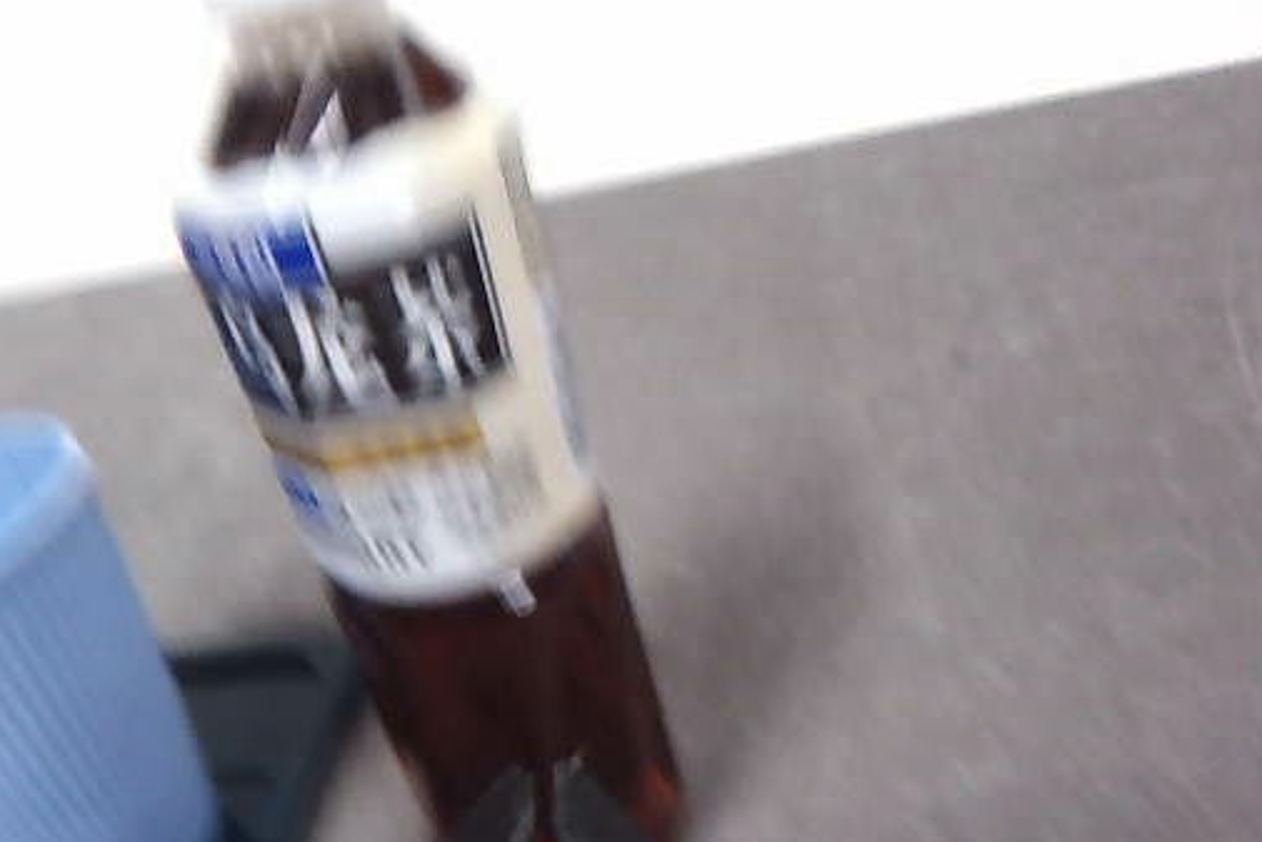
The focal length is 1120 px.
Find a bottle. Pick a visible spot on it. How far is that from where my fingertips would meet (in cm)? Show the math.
Where the fingertips would meet: at (546, 803), depth ≈ 12.3 cm
Bottle: at (358, 238), depth ≈ 18.1 cm
Ahead = object depth - fingertip depth = 18.1 - 12.3 = 5.8 cm
Right of the fingertips ≈ -3.0 cm
Down from the fingertips ≈ -7.7 cm
Distance = √(ahead² + right² + down²) = √(5.8² + (-3.0)² + (-7.7)²) = 10.1 cm
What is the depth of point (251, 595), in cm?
39.8
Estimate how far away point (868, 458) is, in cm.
38.2
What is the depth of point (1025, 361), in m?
0.412
